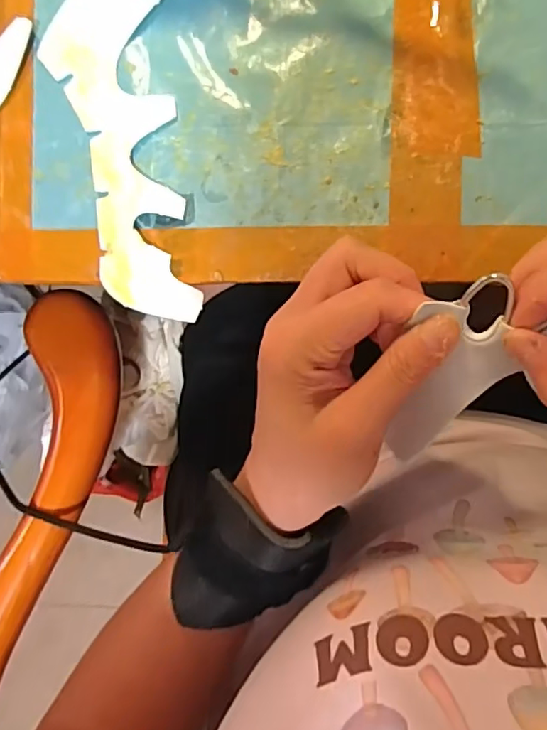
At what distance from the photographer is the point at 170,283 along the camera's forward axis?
0.33m

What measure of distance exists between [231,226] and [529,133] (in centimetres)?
18.4

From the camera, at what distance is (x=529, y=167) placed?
11.41 inches

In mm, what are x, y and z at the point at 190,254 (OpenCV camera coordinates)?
(-49, -68, 329)

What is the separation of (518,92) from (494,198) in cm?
6.4

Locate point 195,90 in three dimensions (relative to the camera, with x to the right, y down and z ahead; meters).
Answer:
(-0.047, -0.165, 0.312)

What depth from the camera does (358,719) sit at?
0.21m

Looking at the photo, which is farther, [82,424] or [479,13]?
[82,424]

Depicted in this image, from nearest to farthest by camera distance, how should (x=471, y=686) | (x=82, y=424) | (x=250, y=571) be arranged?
(x=471, y=686) < (x=250, y=571) < (x=82, y=424)

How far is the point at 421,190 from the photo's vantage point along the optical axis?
30.0cm

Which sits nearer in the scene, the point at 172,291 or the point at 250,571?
the point at 250,571

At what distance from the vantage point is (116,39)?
1.022ft

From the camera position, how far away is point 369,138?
0.30m

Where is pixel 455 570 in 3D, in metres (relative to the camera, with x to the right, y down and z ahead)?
(0.078, 0.085, 0.241)

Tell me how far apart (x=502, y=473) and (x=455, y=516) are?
0.07 m

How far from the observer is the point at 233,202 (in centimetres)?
31.9

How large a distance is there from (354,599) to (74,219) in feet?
0.84

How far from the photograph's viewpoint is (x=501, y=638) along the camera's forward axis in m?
0.21

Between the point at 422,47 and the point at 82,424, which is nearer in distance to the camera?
the point at 422,47

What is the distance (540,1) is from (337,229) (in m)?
0.18

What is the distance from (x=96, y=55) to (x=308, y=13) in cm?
13.0

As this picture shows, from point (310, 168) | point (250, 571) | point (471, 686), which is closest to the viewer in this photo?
point (471, 686)

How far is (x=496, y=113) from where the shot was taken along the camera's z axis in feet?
0.94
